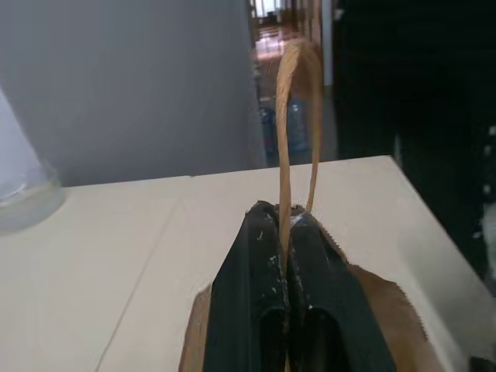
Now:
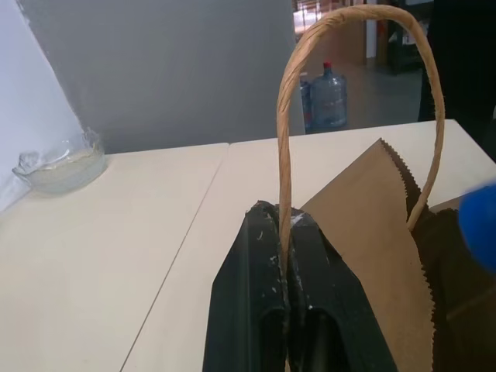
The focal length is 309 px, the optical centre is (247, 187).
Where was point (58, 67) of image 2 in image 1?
[13, 100]
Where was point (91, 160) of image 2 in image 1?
[47, 195]
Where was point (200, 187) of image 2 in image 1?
[159, 222]
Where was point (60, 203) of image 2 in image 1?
[13, 241]
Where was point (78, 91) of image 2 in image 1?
[35, 123]
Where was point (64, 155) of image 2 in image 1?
[19, 189]
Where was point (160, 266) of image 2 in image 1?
[117, 306]
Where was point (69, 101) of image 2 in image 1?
[25, 133]
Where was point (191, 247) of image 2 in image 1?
[149, 285]
